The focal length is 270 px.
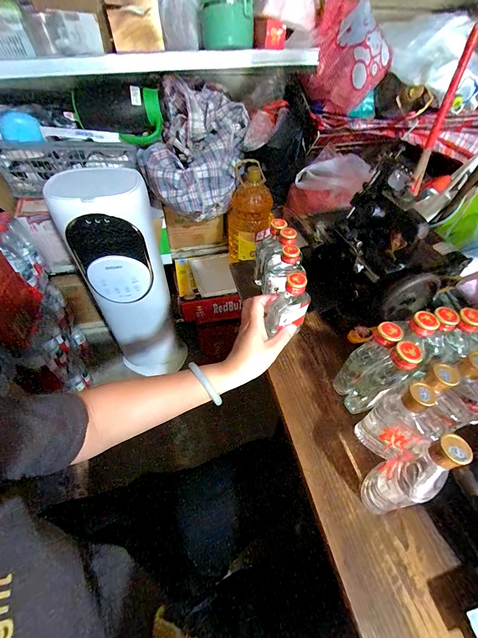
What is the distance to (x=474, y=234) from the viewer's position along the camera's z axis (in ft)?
1.811

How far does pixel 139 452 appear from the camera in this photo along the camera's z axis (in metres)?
0.557

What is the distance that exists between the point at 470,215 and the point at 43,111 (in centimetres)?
118.4

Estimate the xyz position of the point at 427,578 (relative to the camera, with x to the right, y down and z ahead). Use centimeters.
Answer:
(18.9, 26.0, 27.4)

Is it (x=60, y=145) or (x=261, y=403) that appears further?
(x=60, y=145)

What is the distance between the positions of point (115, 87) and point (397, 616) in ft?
3.900

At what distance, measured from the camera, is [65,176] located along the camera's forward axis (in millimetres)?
740

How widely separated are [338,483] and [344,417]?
84mm

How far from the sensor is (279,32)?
69.5 cm

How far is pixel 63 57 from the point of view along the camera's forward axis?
67.1 centimetres

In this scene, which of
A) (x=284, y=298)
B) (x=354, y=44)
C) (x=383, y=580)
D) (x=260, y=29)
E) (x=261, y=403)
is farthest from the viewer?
(x=354, y=44)

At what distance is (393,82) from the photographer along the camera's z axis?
0.914m

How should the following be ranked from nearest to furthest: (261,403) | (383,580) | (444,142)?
(383,580), (261,403), (444,142)

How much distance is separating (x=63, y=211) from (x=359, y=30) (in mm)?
992

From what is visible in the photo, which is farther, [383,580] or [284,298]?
[284,298]

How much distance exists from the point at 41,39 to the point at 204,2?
43.7cm

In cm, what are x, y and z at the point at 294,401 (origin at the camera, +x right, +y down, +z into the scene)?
(8.0, 11.8, 39.1)

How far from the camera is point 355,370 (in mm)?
369

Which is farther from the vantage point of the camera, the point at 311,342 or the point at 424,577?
the point at 311,342

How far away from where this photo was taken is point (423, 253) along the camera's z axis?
410 mm

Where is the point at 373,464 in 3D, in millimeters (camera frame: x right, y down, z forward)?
(169, 182, 342)

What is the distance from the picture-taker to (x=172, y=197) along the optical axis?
82.9 centimetres

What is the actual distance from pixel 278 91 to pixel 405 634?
1.182 meters
